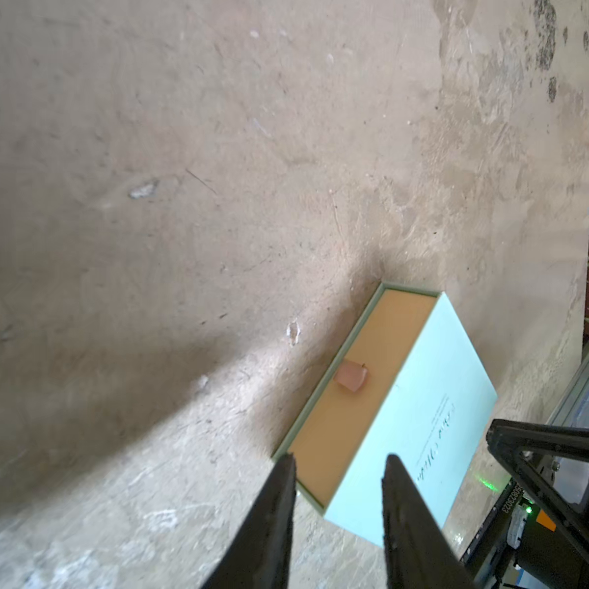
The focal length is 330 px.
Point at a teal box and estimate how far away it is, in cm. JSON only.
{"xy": [432, 415], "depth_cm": 14.7}
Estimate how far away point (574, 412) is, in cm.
45.4
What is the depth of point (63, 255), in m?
0.086
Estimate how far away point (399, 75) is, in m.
0.158
